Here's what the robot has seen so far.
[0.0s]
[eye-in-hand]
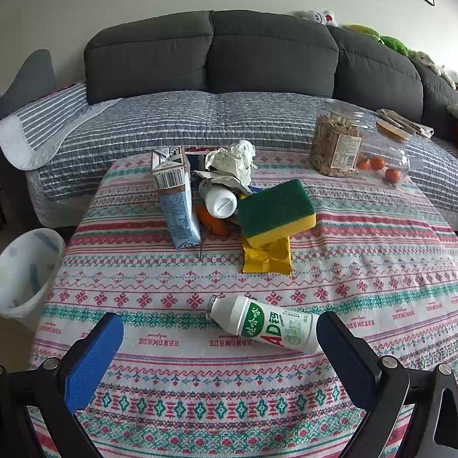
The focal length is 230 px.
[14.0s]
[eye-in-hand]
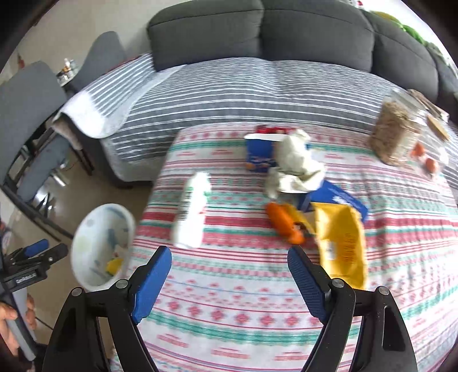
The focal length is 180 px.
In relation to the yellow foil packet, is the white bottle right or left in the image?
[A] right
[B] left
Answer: B
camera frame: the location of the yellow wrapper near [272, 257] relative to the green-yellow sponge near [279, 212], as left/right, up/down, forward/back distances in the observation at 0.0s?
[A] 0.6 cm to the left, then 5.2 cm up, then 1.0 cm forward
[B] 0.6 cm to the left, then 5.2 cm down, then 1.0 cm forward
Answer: B
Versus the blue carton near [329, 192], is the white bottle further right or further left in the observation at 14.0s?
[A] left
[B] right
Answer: A
